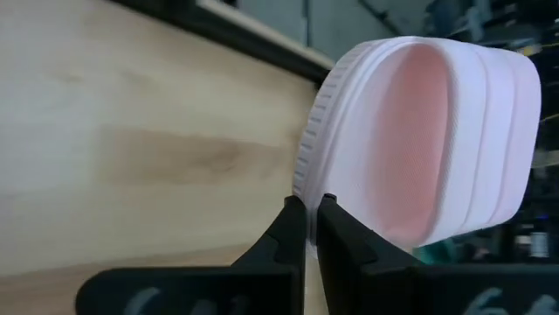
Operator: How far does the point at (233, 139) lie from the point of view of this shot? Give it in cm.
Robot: 28.7 cm, roughly.
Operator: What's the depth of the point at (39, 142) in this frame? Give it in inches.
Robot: The point at (39, 142) sits about 7.1 in away.
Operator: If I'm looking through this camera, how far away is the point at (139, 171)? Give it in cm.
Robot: 22.3 cm from the camera.
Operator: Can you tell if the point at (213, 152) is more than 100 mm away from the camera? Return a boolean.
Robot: true
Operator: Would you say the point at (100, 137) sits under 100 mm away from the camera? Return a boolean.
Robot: false
